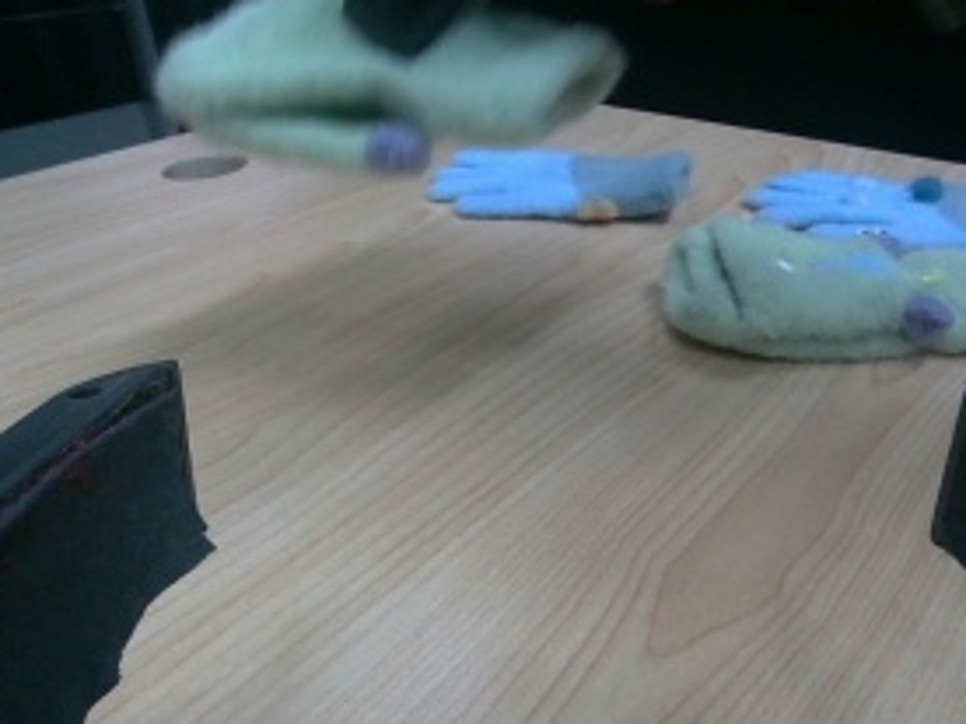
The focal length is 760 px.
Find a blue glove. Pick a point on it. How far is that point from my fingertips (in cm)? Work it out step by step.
Where the fingertips would meet: at (558, 418), depth ≈ 11.4 cm
Blue glove: at (526, 183), depth ≈ 37.9 cm
Forward = object depth - fingertip depth = 37.9 - 11.4 = 26.5 cm
Right of the fingertips ≈ 0.7 cm
Down from the fingertips ≈ -9.9 cm
Straight-line distance = √(forward² + right² + down²) = √(26.5² + 0.7² + (-9.9)²) = 28.3 cm
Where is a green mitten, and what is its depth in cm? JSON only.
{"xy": [778, 292], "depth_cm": 24.5}
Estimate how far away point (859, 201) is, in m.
0.335
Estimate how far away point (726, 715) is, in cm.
14.2
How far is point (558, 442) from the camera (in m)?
0.216
